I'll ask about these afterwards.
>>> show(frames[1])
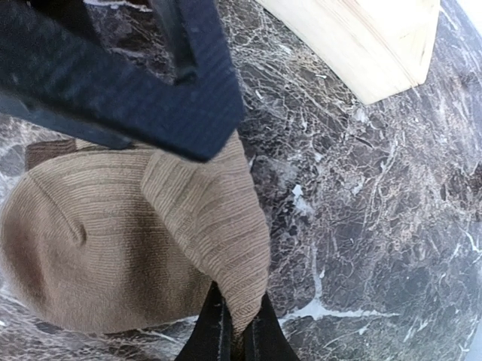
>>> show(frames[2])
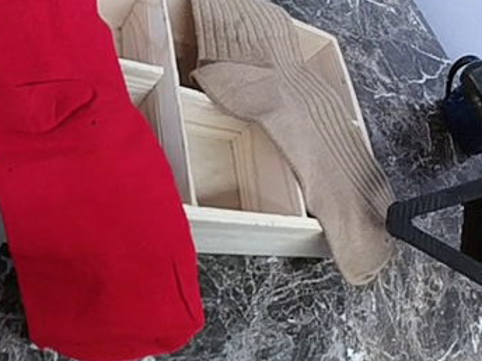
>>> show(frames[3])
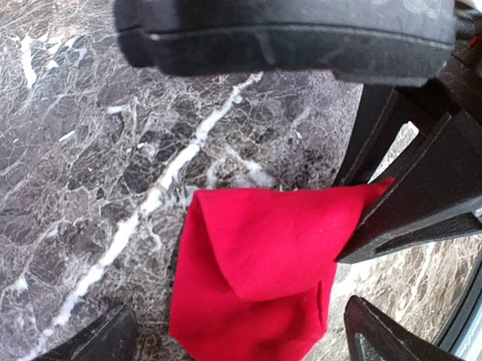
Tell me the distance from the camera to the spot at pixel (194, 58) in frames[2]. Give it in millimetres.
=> around 317 mm
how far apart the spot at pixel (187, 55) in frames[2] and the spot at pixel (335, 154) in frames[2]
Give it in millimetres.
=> around 117 mm
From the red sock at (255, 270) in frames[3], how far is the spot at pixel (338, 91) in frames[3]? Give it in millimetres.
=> around 117 mm
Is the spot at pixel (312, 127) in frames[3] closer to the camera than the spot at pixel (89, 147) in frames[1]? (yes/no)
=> no
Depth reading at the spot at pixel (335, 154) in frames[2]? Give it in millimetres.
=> around 292 mm
